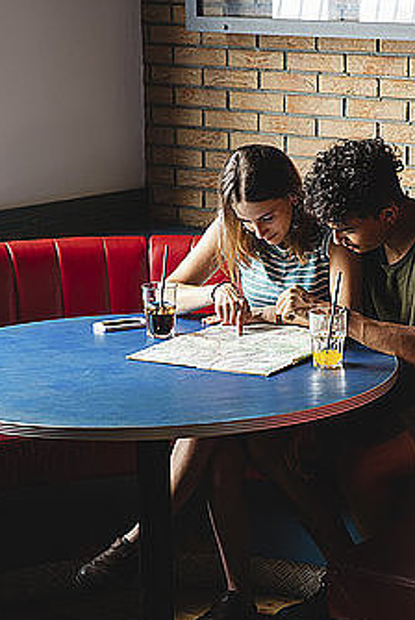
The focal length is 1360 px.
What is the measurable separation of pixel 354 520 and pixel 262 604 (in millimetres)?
516

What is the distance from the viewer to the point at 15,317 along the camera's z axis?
3654 mm

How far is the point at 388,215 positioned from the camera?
2860 millimetres

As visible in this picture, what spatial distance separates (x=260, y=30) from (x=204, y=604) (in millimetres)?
1690

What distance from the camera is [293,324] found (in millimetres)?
3004

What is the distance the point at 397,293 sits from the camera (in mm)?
2964

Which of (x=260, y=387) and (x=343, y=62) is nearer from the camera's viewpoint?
(x=260, y=387)

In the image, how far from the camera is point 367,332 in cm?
279

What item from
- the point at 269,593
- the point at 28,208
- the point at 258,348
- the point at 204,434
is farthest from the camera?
the point at 28,208

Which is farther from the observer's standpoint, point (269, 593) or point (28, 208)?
point (28, 208)

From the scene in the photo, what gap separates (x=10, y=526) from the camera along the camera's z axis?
3.34 metres

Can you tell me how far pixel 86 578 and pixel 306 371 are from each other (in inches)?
37.4

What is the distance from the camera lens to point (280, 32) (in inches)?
156

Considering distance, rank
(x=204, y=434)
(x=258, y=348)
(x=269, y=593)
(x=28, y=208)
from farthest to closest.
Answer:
(x=28, y=208)
(x=269, y=593)
(x=258, y=348)
(x=204, y=434)

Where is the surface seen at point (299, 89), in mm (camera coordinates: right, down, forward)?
(270, -648, 4013)

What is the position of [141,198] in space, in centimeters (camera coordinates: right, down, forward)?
(-21, -36, 444)

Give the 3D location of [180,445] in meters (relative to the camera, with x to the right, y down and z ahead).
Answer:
(-0.06, 0.30, 3.07)

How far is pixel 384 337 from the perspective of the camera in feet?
9.15

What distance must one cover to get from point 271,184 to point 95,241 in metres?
0.94

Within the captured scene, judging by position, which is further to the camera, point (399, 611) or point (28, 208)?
point (28, 208)

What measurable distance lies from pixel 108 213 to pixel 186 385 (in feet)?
6.11

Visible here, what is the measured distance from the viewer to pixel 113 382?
8.49 feet

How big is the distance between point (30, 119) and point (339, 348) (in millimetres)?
1825
